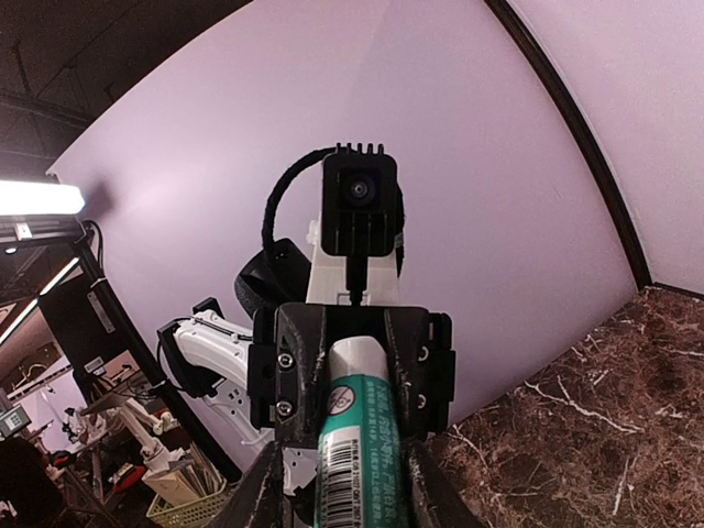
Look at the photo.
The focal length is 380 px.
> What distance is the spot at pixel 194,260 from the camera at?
69 centimetres from the camera.
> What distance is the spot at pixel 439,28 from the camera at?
62 centimetres from the camera.
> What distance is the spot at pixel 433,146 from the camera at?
65 centimetres from the camera.
